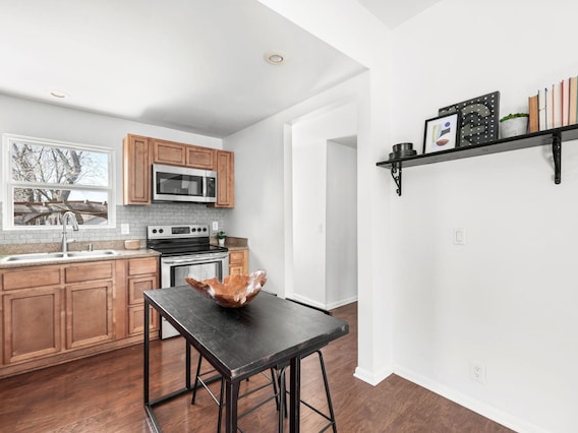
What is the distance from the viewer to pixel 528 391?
1715mm

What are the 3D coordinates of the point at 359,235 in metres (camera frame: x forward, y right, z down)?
(2.39, 0.58, 0.16)

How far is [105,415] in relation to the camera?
1.87 m

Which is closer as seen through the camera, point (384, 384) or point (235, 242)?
point (384, 384)

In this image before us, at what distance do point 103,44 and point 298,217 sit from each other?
3083 mm

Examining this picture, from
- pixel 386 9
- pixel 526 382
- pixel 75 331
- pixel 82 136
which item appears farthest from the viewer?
pixel 82 136

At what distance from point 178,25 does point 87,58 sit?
889mm

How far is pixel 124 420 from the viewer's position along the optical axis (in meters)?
1.82

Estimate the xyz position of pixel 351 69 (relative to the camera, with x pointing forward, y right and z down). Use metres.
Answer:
(2.32, 0.50, -1.18)

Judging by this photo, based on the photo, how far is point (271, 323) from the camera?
1.30 metres

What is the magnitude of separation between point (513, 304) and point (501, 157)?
3.01ft

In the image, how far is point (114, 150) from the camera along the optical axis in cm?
344

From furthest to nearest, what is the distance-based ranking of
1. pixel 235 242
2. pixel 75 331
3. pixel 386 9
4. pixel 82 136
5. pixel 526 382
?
pixel 235 242
pixel 82 136
pixel 75 331
pixel 386 9
pixel 526 382

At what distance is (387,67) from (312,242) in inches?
96.4

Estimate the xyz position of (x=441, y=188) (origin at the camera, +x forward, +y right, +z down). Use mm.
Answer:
(2124, 1115, -205)

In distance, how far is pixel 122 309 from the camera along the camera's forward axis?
112 inches

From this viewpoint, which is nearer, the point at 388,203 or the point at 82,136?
the point at 388,203

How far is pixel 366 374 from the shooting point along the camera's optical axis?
227 centimetres

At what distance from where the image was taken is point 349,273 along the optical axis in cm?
431

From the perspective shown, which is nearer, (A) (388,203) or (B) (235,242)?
(A) (388,203)

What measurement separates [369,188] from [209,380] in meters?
1.94

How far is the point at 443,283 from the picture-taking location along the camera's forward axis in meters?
2.11

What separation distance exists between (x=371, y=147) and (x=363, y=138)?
0.12 meters
